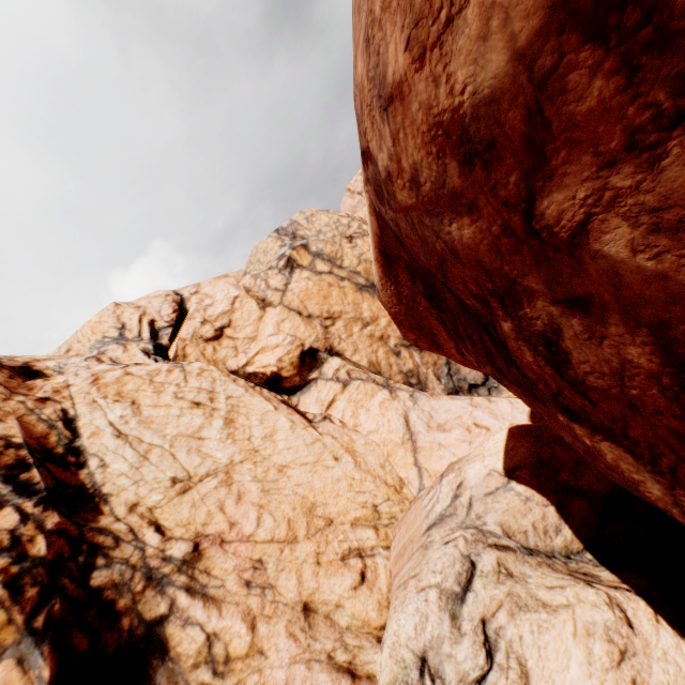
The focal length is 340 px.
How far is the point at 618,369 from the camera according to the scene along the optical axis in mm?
2102

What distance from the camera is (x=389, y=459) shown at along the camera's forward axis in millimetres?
16750

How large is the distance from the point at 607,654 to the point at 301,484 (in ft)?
35.7

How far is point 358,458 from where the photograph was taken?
53.7 feet

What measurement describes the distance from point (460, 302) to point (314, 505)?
13.0 metres

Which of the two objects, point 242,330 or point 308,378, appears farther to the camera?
point 242,330

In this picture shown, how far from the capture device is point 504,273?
232 cm

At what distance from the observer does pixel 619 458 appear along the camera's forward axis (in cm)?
292

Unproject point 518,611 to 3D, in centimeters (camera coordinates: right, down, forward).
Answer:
(410, 627, 798)

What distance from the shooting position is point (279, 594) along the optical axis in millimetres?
11281

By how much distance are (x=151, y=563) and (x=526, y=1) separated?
15.0 metres

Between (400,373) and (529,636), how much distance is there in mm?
15942

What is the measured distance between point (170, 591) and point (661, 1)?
48.4 ft

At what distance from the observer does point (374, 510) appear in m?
14.4

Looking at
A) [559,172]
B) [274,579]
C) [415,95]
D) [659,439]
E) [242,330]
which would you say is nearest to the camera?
[559,172]

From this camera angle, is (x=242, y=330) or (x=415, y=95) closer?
(x=415, y=95)

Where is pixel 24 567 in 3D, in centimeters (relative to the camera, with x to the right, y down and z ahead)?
(-855, 605, 920)

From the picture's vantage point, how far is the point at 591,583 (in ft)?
26.6

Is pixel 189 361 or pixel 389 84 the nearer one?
pixel 389 84

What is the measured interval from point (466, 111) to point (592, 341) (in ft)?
5.09

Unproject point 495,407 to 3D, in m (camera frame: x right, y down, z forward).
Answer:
(7.15, 3.03, 16.05)

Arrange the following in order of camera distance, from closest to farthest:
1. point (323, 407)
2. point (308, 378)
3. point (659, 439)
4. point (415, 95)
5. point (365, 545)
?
point (415, 95)
point (659, 439)
point (365, 545)
point (323, 407)
point (308, 378)

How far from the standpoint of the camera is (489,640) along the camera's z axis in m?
7.78
